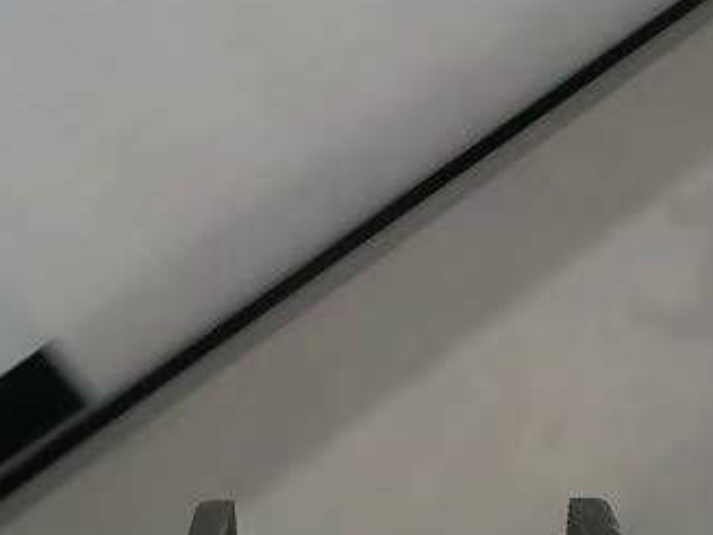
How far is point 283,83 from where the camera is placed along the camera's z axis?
491 mm

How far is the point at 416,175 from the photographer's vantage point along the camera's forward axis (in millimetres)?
543

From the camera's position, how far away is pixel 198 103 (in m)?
0.47

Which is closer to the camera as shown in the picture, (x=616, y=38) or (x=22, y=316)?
(x=22, y=316)

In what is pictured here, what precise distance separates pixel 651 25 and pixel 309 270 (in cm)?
34.5

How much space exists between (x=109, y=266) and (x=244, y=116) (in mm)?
112

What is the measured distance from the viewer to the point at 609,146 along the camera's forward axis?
65.6 cm

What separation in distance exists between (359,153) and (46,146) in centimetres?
18.3

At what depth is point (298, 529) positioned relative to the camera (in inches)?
21.69

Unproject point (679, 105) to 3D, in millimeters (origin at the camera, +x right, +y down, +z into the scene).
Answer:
(261, -131, 690)

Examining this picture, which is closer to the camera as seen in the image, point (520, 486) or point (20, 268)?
point (20, 268)

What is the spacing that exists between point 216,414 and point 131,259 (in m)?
0.11

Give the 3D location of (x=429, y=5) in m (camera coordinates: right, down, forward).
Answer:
(0.045, -0.163, 0.534)

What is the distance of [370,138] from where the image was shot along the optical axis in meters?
0.52

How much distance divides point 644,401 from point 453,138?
0.30 meters

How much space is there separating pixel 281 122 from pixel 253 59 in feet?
0.13

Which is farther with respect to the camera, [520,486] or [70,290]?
[520,486]

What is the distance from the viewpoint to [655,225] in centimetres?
69.0

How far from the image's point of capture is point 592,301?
0.66 m

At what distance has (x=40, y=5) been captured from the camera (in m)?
0.42

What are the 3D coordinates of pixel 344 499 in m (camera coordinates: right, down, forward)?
(-0.008, 0.154, 0.566)
